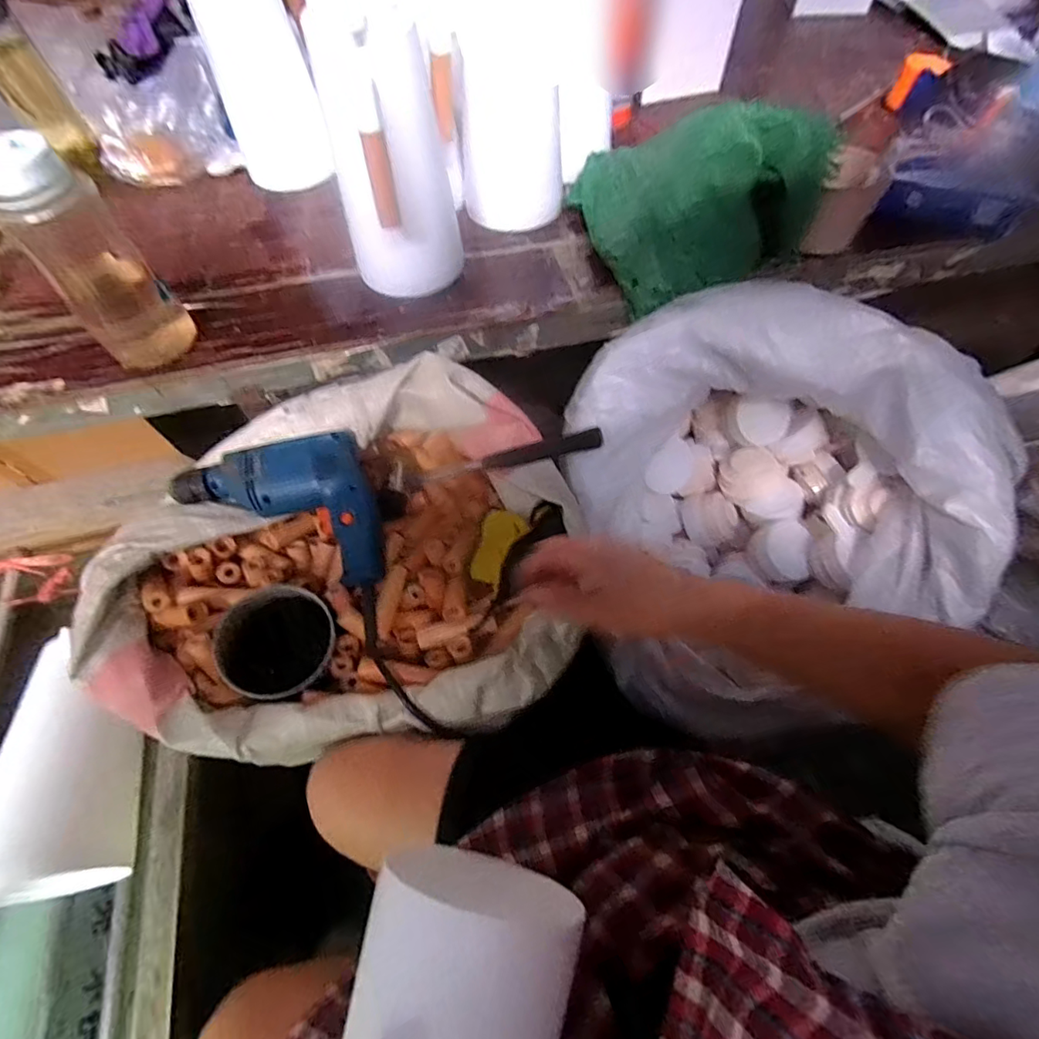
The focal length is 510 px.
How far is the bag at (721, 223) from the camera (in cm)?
62.3
